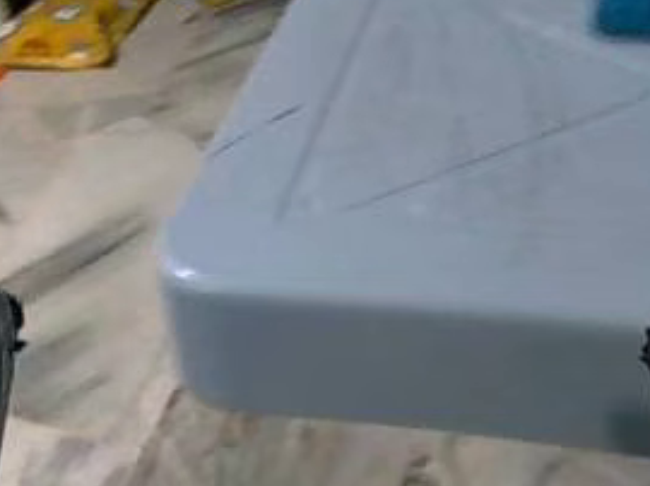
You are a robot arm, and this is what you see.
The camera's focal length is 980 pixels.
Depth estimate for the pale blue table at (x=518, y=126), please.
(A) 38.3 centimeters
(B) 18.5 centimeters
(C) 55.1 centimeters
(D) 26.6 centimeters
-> (D) 26.6 centimeters
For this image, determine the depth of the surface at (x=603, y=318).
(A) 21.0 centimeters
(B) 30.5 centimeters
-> (A) 21.0 centimeters
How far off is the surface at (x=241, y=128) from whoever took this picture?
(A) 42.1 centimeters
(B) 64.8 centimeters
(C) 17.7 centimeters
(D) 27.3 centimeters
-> (D) 27.3 centimeters
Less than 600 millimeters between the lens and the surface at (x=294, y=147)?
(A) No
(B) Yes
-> (B) Yes
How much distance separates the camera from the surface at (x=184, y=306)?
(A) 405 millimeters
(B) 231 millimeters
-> (B) 231 millimeters
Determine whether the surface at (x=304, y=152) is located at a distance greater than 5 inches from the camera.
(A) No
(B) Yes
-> (B) Yes
